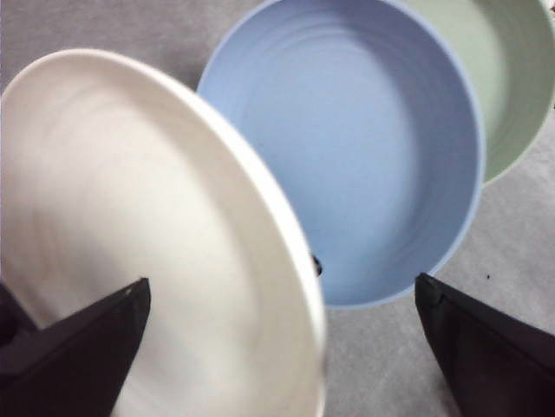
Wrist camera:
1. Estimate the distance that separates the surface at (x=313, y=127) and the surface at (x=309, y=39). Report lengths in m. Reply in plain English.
Going straight from the surface at (x=313, y=127) to the surface at (x=309, y=39) covers 0.056 m.
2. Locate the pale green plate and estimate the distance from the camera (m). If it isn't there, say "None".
(x=512, y=79), 0.316 m
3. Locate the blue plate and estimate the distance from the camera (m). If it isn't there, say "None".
(x=364, y=164), 0.260 m
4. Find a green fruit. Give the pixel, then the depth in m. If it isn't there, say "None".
None
